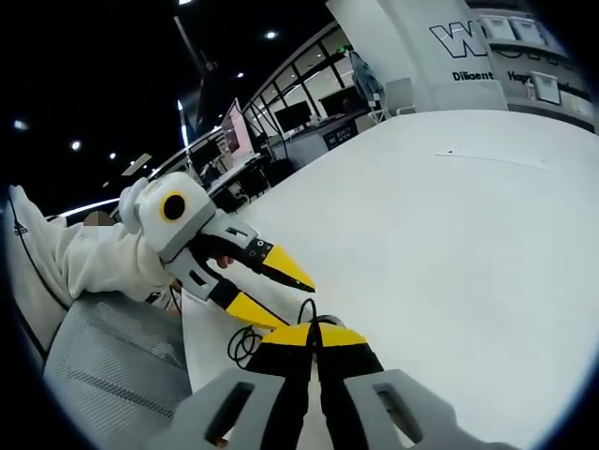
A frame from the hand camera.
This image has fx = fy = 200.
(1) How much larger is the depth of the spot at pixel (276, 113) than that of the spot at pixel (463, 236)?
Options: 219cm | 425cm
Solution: 219cm
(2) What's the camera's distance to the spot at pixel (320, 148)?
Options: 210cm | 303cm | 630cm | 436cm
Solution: 210cm
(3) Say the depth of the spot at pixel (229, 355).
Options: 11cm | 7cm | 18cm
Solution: 18cm
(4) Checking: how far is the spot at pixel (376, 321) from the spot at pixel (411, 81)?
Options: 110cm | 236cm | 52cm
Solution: 236cm
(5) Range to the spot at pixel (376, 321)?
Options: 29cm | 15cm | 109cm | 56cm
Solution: 15cm
